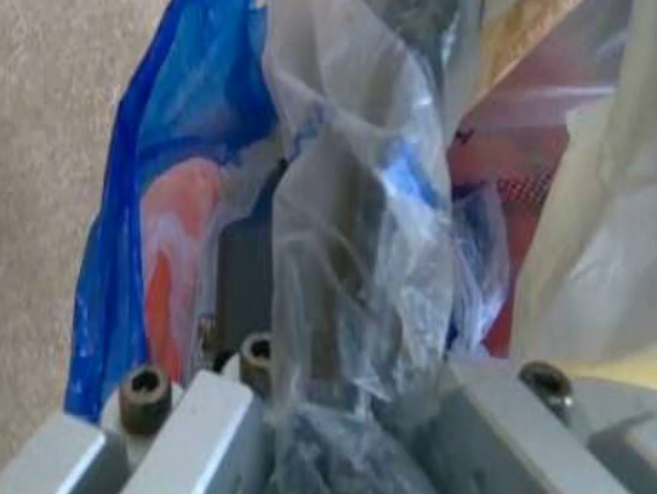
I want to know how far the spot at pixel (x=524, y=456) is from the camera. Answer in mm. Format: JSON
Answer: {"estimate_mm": 84}
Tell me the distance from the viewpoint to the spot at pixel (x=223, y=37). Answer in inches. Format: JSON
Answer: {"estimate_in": 5.8}
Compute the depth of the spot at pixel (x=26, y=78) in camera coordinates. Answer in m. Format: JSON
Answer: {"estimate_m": 0.437}
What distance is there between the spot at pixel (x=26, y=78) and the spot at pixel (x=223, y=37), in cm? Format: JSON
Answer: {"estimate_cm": 36.5}
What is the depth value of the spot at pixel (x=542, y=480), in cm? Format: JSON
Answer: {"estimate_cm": 8.1}
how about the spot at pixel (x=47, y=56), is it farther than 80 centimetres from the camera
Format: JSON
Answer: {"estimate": false}
